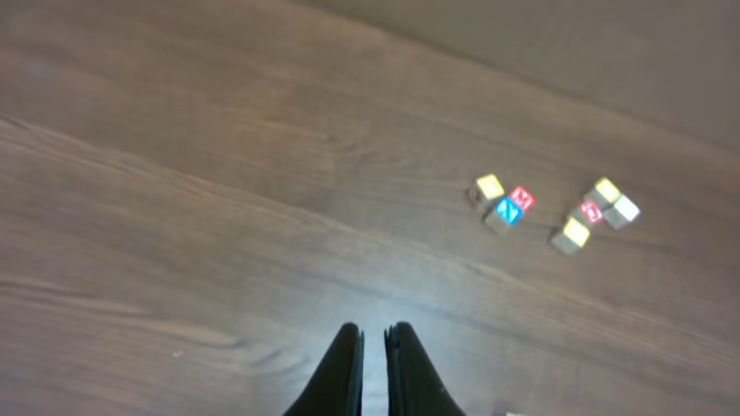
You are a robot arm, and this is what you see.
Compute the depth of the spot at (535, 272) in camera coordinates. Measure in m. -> 0.486 m
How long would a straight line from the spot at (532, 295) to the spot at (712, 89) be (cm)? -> 47.8 cm
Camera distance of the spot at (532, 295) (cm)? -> 47.1 cm
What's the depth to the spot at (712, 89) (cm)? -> 59.9 cm
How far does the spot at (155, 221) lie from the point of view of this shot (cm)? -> 42.1 cm
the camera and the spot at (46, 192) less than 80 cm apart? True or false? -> true
